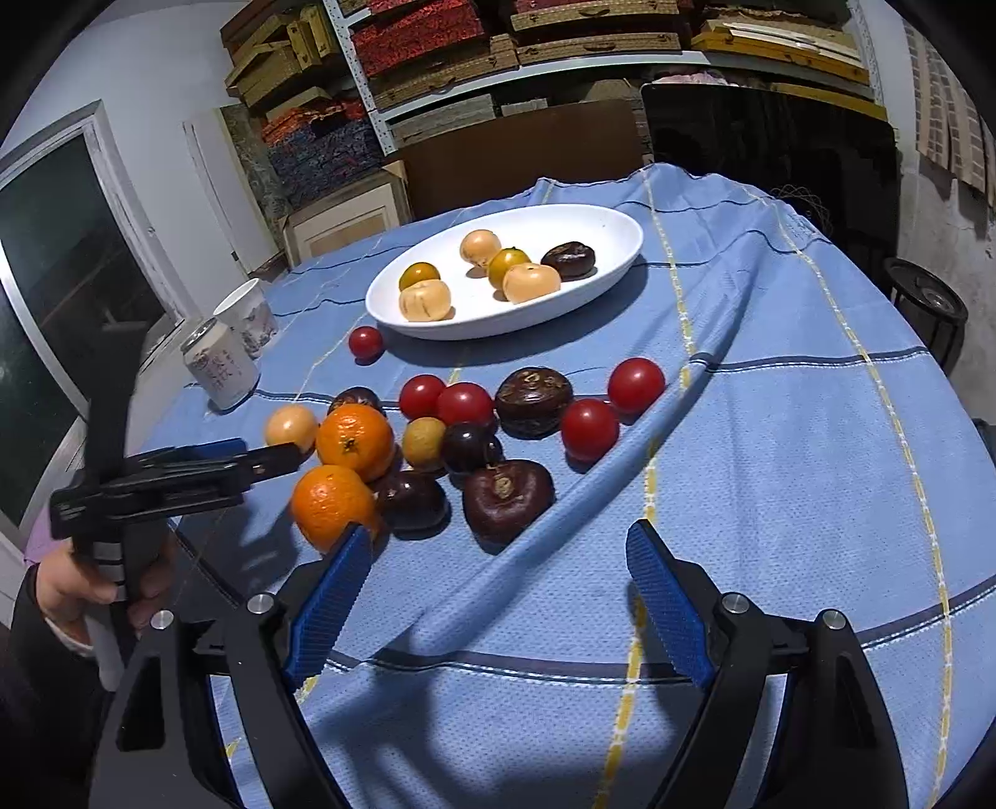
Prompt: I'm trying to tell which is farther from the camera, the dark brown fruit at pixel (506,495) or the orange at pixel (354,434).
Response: the orange

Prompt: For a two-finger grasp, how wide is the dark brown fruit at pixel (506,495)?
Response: about 0.041 m

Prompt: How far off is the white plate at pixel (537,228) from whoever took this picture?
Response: about 0.389 m

